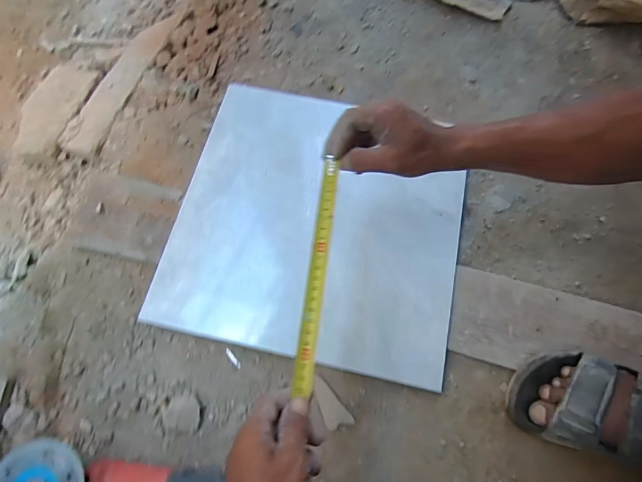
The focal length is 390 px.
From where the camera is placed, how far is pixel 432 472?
1.562 ft

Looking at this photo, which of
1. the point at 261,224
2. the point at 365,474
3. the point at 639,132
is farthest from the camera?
the point at 261,224

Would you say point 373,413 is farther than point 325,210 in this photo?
Yes

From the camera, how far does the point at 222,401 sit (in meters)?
0.50

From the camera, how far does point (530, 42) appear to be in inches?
27.74

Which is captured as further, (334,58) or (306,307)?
(334,58)

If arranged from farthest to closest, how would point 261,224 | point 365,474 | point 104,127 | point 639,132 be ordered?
point 104,127
point 261,224
point 365,474
point 639,132

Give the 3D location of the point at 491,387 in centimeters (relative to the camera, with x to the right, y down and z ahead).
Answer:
(22.0, 19.0, 50.2)

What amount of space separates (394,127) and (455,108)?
13.72 inches

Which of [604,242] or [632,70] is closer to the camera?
[604,242]

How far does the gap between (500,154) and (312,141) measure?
0.987ft

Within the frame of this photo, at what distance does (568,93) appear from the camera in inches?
25.87

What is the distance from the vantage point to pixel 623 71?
0.68 metres

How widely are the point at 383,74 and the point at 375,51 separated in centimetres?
5.3

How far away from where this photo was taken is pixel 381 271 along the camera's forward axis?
0.53m

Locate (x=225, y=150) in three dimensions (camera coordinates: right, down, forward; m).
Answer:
(-0.149, -0.141, 0.607)

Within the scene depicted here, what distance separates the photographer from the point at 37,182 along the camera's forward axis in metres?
0.72

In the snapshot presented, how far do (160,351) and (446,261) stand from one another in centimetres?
40.6

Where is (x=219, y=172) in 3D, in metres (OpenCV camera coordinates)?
(-0.155, -0.104, 0.594)

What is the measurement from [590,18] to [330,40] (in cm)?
48.3

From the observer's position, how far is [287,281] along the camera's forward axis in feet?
1.75

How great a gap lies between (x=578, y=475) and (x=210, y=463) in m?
0.44

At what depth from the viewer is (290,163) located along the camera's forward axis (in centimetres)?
59.6
